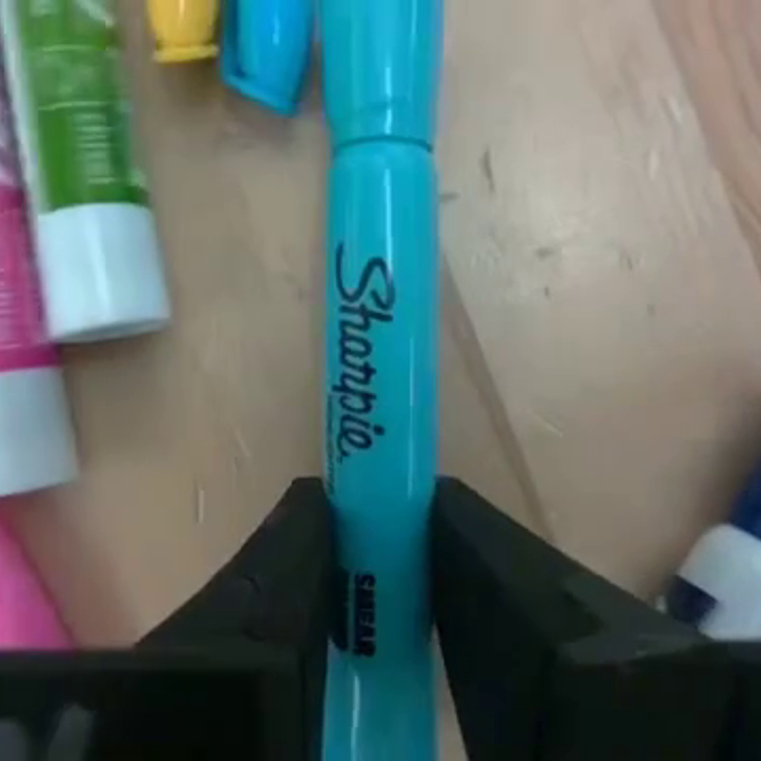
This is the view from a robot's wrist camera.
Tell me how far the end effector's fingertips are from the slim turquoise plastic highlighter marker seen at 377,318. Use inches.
1.3

